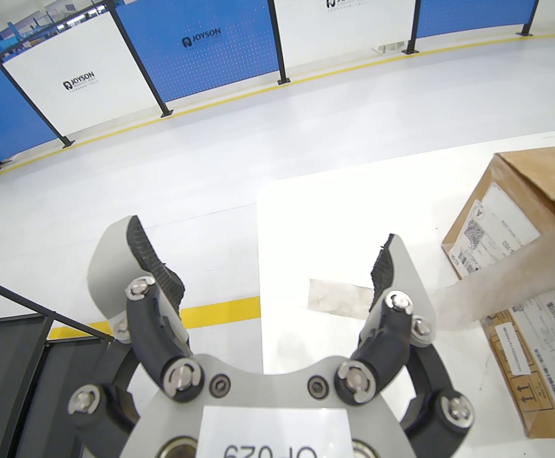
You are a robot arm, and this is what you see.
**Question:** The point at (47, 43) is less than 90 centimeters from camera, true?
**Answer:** no

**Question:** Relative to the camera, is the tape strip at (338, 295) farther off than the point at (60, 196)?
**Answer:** no

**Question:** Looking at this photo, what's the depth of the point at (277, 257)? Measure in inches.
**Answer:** About 15.4 inches from the camera.

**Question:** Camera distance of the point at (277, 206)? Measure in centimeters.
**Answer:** It's 46.2 centimeters away.

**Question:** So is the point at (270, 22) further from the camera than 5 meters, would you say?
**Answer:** no

